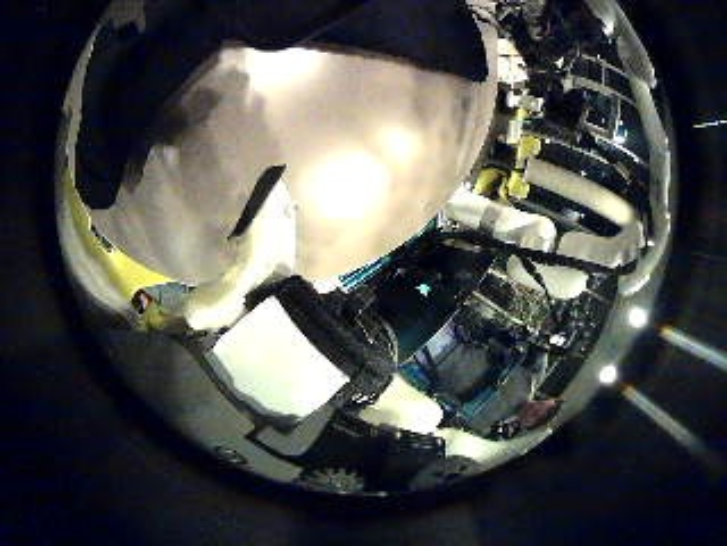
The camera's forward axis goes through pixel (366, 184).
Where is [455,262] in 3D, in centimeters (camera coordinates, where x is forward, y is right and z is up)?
(43.8, 25.9, -22.8)

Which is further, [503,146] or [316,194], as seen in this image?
[503,146]

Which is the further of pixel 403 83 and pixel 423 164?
pixel 423 164

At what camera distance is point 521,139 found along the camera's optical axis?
7.223 feet

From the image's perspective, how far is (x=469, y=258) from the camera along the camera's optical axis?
42.9 cm

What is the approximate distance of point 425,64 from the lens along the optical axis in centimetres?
20.2

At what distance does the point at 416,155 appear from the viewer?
24.9cm

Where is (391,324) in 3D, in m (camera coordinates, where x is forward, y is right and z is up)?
(0.332, 0.060, -0.330)

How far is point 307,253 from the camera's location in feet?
0.62

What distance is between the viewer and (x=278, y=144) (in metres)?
0.14

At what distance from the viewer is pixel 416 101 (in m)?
0.21

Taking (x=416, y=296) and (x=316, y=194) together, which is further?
(x=416, y=296)

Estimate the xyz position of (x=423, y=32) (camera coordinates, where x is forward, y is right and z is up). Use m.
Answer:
(0.176, 0.077, 0.204)

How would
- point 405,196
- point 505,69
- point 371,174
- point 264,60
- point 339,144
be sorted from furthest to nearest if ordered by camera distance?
point 505,69 → point 405,196 → point 371,174 → point 339,144 → point 264,60

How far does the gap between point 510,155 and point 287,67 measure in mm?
3545

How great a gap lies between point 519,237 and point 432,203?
0.25 m

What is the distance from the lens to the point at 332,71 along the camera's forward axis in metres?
0.14

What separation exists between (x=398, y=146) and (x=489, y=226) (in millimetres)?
342

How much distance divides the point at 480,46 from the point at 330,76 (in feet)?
1.00

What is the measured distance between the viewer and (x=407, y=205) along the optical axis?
274 mm

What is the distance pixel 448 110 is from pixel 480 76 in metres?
0.12

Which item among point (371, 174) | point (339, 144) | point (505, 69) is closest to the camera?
point (339, 144)

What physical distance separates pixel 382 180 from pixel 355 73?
0.430ft
